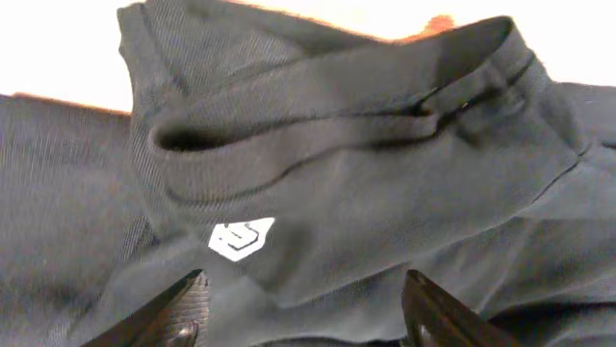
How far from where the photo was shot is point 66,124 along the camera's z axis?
116 millimetres

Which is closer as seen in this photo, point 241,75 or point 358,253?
point 241,75

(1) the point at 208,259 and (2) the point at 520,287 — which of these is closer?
(1) the point at 208,259

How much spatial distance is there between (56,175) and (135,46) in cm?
6.0

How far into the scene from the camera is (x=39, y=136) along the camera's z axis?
0.115 metres

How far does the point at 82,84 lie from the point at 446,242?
0.176 m

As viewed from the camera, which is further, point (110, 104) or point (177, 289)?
point (110, 104)

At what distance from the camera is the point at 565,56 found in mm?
148

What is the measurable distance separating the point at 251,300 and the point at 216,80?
0.110m

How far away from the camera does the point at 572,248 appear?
20.4 centimetres

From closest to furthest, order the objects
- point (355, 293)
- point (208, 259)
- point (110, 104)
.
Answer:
1. point (110, 104)
2. point (208, 259)
3. point (355, 293)

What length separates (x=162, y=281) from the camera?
14.4 cm

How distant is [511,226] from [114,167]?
0.693ft

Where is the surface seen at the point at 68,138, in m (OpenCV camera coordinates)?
(-0.092, -0.014, 0.118)

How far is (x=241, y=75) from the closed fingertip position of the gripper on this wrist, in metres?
0.079

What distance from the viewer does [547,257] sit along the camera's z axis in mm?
202

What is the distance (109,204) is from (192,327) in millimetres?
75

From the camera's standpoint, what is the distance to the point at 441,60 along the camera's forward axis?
13.6 cm

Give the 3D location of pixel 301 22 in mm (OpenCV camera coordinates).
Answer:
(-3, -58, 120)

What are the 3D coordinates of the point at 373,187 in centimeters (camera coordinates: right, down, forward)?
(3.1, 0.6, 14.9)

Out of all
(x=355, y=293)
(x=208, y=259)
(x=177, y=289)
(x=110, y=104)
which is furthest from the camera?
(x=355, y=293)

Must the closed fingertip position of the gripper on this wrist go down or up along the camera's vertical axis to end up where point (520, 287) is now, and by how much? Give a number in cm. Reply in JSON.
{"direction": "down", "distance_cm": 4.1}

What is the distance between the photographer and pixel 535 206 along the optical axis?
0.180 meters

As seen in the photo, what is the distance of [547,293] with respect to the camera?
208 mm

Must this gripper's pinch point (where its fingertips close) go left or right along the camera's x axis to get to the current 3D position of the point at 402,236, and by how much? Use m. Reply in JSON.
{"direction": "right", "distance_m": 0.048}

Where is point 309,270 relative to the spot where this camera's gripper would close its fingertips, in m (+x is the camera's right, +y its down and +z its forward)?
(0.001, 0.013, 0.058)

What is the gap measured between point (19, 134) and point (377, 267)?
0.524 ft
